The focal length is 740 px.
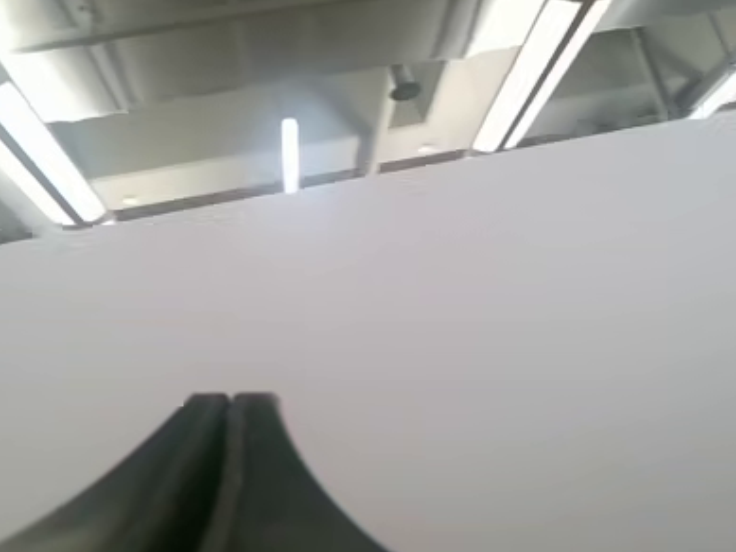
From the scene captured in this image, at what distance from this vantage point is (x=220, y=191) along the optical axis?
4012mm

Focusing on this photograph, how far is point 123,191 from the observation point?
377.7 cm

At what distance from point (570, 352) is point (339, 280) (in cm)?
17.6

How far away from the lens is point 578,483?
0.53m

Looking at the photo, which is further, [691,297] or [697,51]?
[697,51]

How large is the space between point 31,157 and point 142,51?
2.071ft

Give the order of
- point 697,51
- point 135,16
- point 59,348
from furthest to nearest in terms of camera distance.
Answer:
point 697,51 > point 135,16 > point 59,348

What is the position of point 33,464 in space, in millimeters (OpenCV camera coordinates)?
(-235, 132, 503)

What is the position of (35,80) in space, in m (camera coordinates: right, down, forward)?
(-1.067, -0.628, 2.266)

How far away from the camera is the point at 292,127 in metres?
3.10

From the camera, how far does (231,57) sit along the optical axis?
2.30m

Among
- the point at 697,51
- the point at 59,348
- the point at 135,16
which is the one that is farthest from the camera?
the point at 697,51

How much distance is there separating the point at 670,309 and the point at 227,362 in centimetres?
32.8

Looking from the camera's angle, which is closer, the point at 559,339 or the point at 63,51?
the point at 559,339

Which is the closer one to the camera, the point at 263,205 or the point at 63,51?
the point at 263,205

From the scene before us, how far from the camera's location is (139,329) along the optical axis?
1.737ft

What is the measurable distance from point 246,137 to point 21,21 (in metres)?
1.58

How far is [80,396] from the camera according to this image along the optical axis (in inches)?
20.32

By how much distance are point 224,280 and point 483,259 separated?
0.19 metres

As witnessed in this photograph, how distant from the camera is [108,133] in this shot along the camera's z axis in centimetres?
325.1

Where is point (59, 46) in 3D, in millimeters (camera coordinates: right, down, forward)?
(-922, -687, 2115)

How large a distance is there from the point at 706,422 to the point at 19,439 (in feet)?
1.60

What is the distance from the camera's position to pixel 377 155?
3.73 meters
